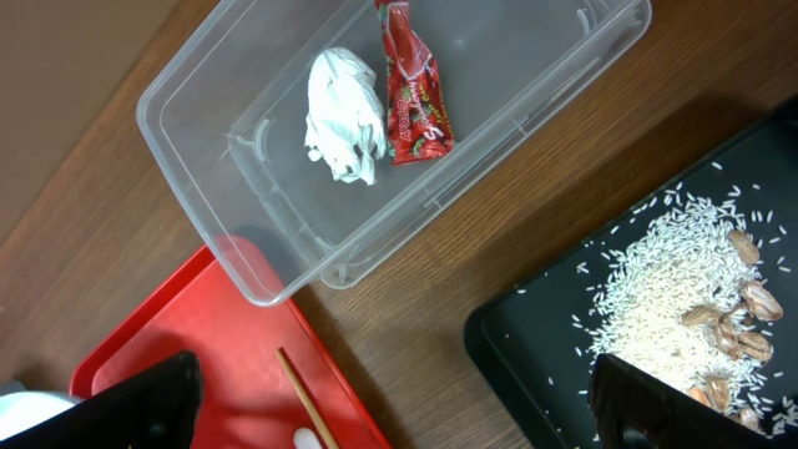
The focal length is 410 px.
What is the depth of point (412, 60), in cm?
31.6
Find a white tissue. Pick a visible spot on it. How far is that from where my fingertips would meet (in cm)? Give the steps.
Where the fingertips would meet: at (394, 371), depth ≈ 9.5 cm
White tissue: at (344, 114), depth ≈ 31.8 cm
Forward = object depth - fingertip depth = 31.8 - 9.5 = 22.3 cm
Right of the fingertips ≈ -3.9 cm
Down from the fingertips ≈ -12.0 cm
Straight-line distance = sqrt(forward^2 + right^2 + down^2) = sqrt(22.3^2 + (-3.9)^2 + (-12.0)^2) = 25.6 cm
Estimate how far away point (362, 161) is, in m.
0.326
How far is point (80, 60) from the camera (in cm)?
42.8
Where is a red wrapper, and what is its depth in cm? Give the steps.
Location: (419, 129)
Opposite edges: (388, 82), (438, 73)
Apparent span = sqrt((438 - 388)^2 + (82 - 73)^2) = 51 px
Actual span ≈ 4.0 cm
Distance = focal length * actual span / apparent span = 410 * 4.0 / 51 = 32.2 cm
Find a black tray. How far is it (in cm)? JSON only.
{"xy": [521, 336], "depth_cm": 30.6}
